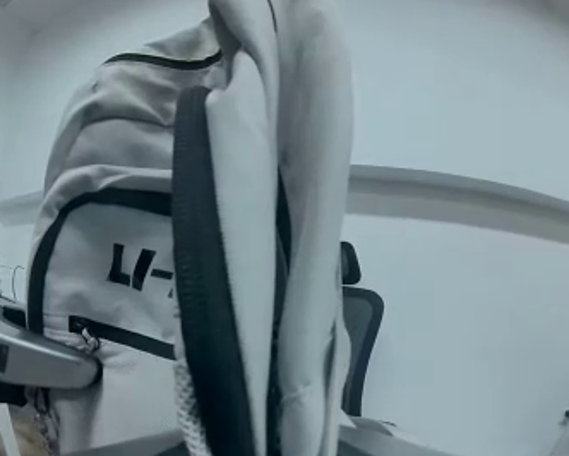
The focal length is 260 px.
measured distance the surface at (424, 386) to the surface at (482, 210) (centimeters) = 76.3
measured distance the surface at (371, 306) to the surface at (425, 126) (centimeters) = 71.8
measured distance the surface at (396, 393) to the surface at (357, 84) (centimeters) = 124.6
less depth (the surface at (371, 306) vs the surface at (360, 227)) = surface at (371, 306)
the surface at (424, 386) z distance from camera (centimeters) = 83.5
camera depth of the surface at (357, 84) (centimeters) = 102.6
depth to the surface at (396, 393) (centimeters) = 83.8
